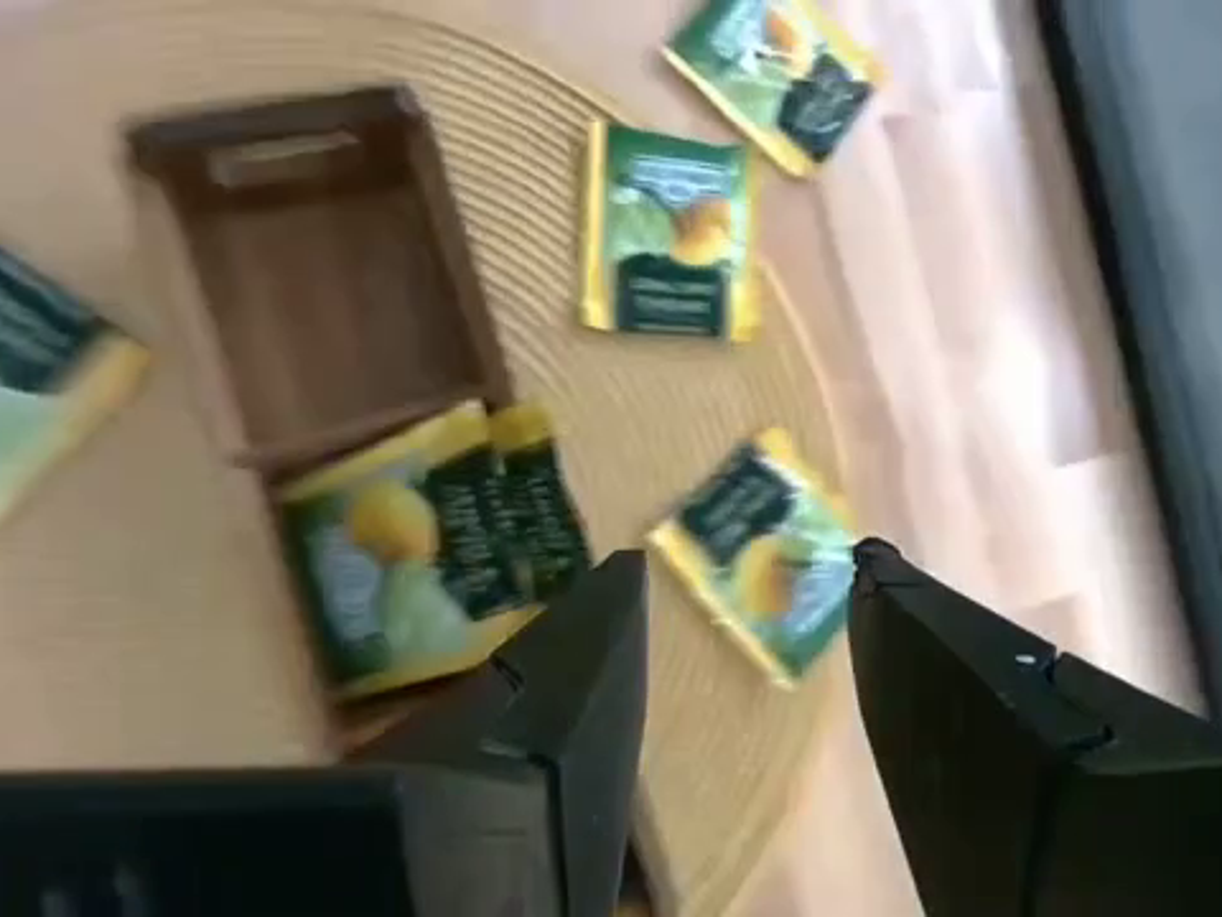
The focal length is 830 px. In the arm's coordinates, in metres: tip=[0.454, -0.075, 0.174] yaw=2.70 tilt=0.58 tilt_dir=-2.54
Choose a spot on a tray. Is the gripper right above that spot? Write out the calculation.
Tray: pixel (294, 243)
Going straight down, the gripper lands at: (547, 574)
Gap right in the image ≈ -0.083 m
Gap up in the image ≈ 0.101 m
Image right, in the arm's axes = (cos(yaw), sin(yaw)) = (cos(2.70), sin(2.70)) = (-0.904, 0.427)
Image up, in the arm's axes = (-sin(yaw), cos(yaw)) = (-0.427, -0.904)
Move = gap right × image right + gap up × image up = -0.083 × (-0.904, 0.427) + 0.101 × (-0.427, -0.904) = (0.032, -0.127) m
New position = tip + move = (0.454, -0.075) + (0.032, -0.127) = (0.486, -0.202) m
Distance to move = √(0.032² + (-0.127)²) = 0.131 m
Lined up (within 0.02 m)? 0.131 ≥ 0.02, so no
